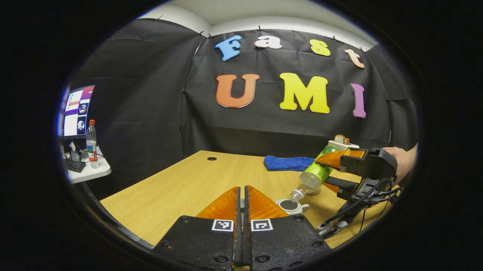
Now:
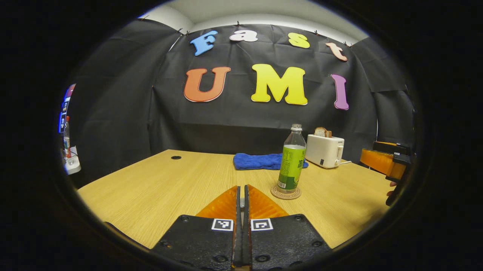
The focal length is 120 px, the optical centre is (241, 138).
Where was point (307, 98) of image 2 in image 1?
[329, 107]
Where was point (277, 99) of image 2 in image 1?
[303, 107]
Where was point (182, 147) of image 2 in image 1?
[215, 149]
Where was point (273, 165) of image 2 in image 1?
[298, 167]
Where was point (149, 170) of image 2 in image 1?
[191, 171]
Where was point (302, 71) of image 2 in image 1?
[325, 81]
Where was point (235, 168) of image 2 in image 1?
[267, 169]
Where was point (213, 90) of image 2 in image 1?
[244, 97]
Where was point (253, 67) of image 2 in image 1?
[281, 75]
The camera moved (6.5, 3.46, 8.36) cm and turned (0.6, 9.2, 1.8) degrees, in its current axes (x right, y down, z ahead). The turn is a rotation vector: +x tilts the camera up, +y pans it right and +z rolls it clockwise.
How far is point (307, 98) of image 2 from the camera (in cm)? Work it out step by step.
Same point in image 1: (329, 107)
Lens distortion: too large to triangulate
Depth by eye ≈ 64.3 cm
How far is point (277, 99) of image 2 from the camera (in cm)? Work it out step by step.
Same point in image 1: (303, 107)
Lens distortion: too large to triangulate
Depth by eye ≈ 66.2 cm
